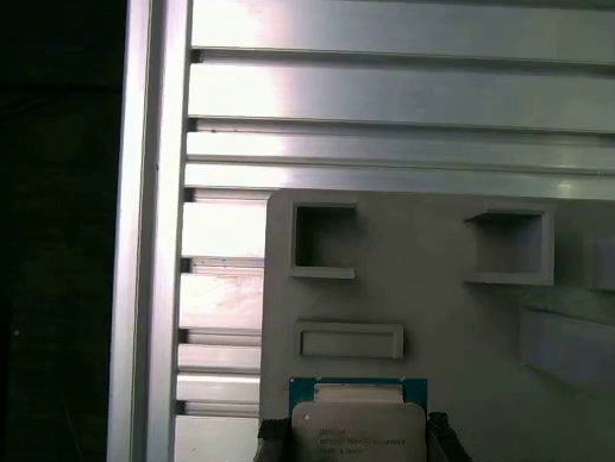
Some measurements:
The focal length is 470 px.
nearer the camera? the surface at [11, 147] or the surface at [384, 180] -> the surface at [384, 180]
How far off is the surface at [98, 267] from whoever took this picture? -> 1.134 meters
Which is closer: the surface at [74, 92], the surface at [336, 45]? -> the surface at [336, 45]
